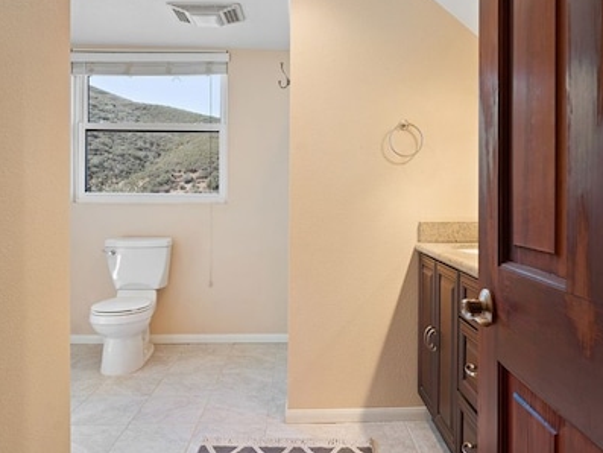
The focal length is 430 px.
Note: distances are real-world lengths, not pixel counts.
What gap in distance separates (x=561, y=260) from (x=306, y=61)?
1799mm

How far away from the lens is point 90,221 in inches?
135

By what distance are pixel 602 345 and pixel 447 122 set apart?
1864 mm

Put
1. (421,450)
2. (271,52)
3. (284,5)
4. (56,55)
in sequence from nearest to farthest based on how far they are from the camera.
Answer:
(56,55)
(421,450)
(284,5)
(271,52)

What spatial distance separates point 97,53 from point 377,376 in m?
3.04

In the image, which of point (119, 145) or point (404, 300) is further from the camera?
point (119, 145)

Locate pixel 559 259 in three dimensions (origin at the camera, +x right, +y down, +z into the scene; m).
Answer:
(0.38, 0.05, 0.63)

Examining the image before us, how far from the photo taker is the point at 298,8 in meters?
2.14

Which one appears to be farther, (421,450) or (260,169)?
(260,169)

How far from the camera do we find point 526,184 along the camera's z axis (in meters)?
0.72

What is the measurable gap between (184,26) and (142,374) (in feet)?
7.61

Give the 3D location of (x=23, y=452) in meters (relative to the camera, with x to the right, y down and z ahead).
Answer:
(-0.53, 0.43, 0.86)

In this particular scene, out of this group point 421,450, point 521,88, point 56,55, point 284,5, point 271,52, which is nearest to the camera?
point 521,88

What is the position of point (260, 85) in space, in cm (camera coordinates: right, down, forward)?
(-32, -111, 334)

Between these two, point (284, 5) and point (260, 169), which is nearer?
point (284, 5)

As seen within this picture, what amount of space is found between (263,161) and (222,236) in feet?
2.20

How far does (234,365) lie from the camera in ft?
9.91

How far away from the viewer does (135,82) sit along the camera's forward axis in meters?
3.40

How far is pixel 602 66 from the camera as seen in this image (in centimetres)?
51

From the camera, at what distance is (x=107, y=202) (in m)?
3.42

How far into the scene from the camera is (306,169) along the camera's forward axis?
220cm

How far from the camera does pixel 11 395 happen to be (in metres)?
0.81

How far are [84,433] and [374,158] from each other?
1.96 meters
